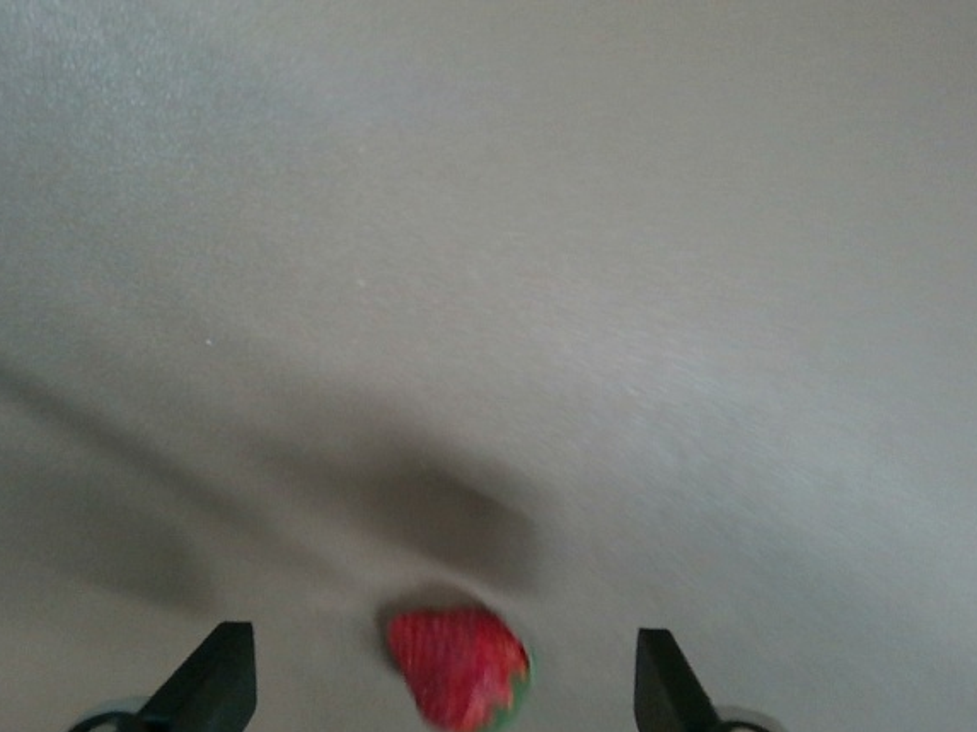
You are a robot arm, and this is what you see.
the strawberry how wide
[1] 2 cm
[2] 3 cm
2

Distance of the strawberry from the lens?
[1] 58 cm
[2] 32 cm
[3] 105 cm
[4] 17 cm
4

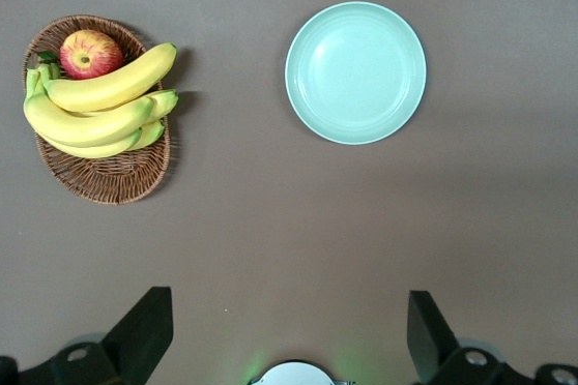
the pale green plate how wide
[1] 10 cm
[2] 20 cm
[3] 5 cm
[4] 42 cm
2

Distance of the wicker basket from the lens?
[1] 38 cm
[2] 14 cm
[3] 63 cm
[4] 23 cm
3

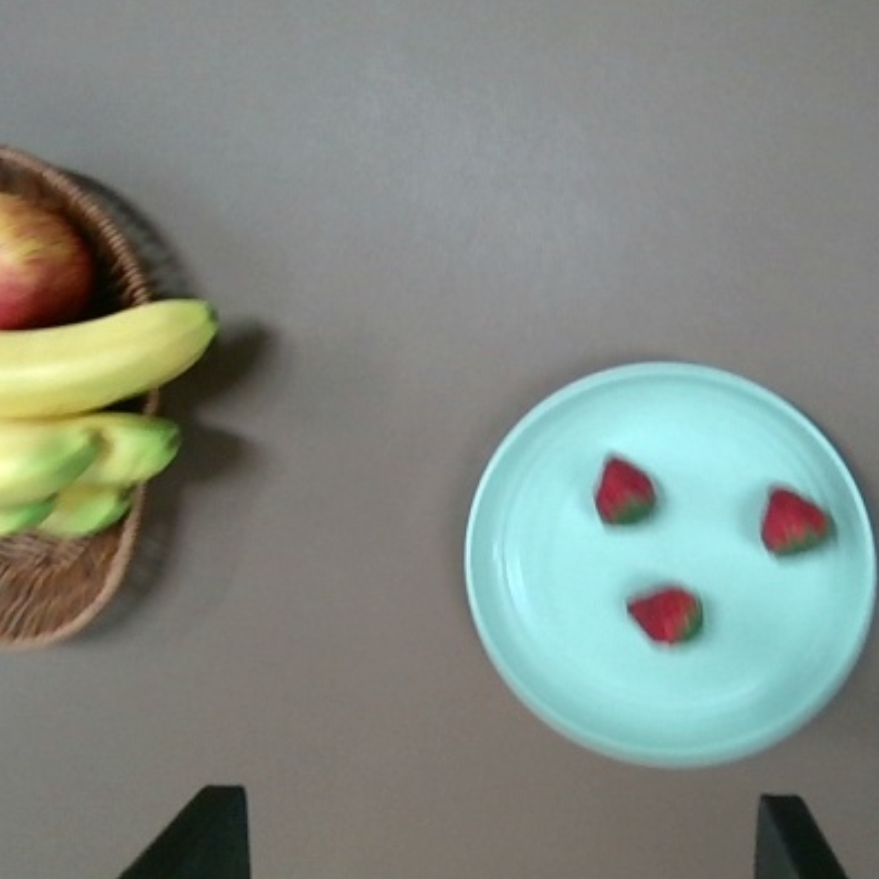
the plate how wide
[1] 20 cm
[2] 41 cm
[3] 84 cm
1

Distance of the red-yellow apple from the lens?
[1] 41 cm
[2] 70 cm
1

